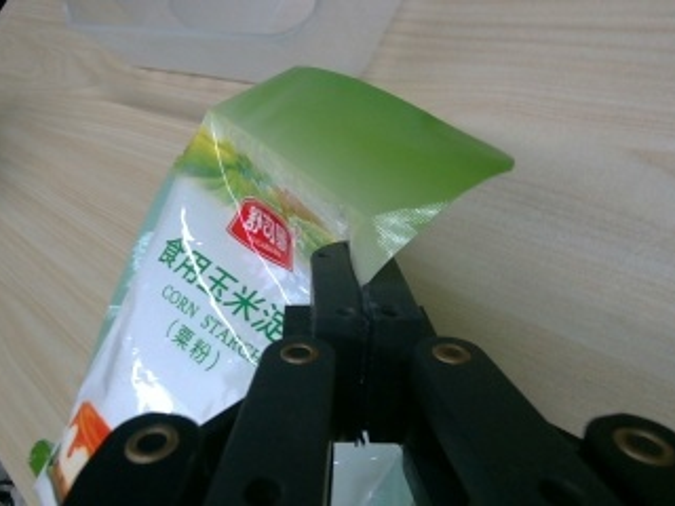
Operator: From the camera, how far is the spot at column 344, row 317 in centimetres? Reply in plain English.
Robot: From where the picture was taken, the spot at column 344, row 317 is about 8.0 cm away.
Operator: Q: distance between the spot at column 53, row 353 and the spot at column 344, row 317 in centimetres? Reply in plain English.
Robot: The spot at column 53, row 353 and the spot at column 344, row 317 sit about 25.2 cm from each other.
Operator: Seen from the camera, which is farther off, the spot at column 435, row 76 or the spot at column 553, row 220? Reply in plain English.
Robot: Of the spot at column 435, row 76 and the spot at column 553, row 220, the camera is farther from the spot at column 435, row 76.
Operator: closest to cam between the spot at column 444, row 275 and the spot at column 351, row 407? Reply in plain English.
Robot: Between the spot at column 444, row 275 and the spot at column 351, row 407, the lens is nearest to the spot at column 351, row 407.
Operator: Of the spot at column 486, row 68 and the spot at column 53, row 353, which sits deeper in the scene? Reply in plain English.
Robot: Given the spot at column 486, row 68 and the spot at column 53, row 353, the farther one from the lens is the spot at column 53, row 353.
